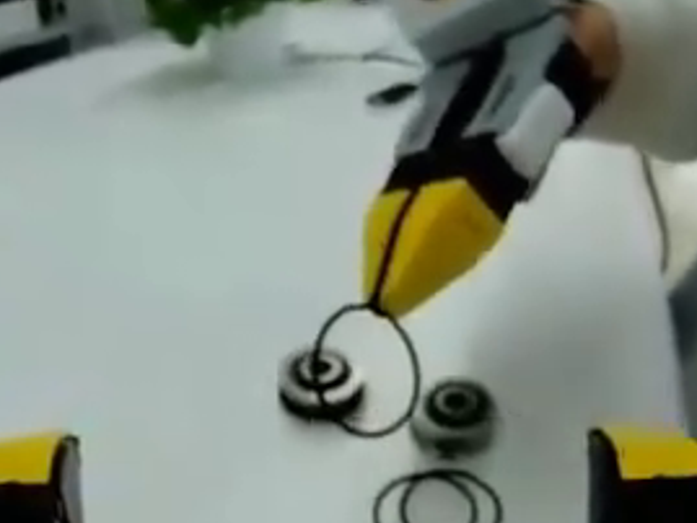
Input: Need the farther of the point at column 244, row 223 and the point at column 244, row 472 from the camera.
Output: Comparing the point at column 244, row 472 and the point at column 244, row 223, the more distant object is the point at column 244, row 223.
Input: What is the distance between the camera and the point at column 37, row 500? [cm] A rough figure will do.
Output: In this image, the depth of the point at column 37, row 500 is roughly 8cm.
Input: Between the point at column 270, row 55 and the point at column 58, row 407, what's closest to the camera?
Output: Weighing the point at column 270, row 55 against the point at column 58, row 407 for camera distance, the nearer is the point at column 58, row 407.
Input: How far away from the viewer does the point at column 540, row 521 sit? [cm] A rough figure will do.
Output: From where the picture was taken, the point at column 540, row 521 is about 21cm away.
